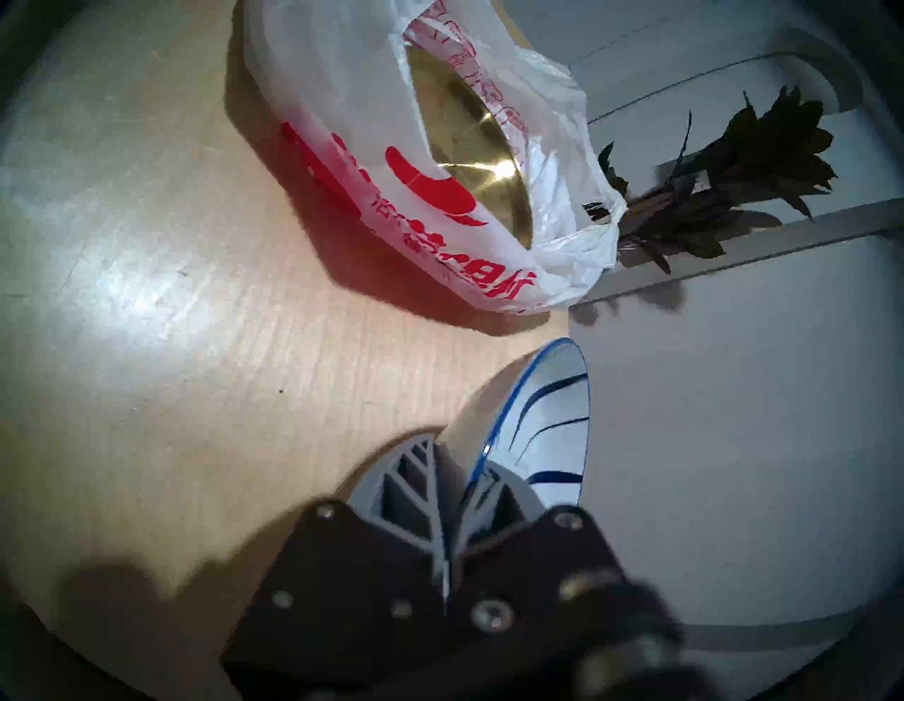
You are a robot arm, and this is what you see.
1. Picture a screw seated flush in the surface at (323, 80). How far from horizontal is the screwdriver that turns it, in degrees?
4
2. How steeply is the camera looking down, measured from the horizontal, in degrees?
39
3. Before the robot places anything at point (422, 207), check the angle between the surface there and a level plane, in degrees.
85
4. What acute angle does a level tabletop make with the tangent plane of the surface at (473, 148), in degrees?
4
